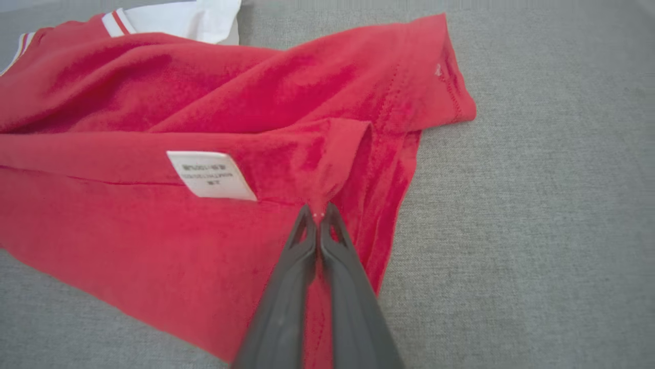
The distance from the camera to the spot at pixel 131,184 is 140 mm.
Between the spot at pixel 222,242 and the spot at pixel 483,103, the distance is 184 mm.
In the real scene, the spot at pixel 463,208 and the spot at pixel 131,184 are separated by 187 mm, point to point.
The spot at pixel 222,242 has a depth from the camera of 133 mm.
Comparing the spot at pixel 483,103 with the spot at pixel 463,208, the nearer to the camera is the spot at pixel 463,208.
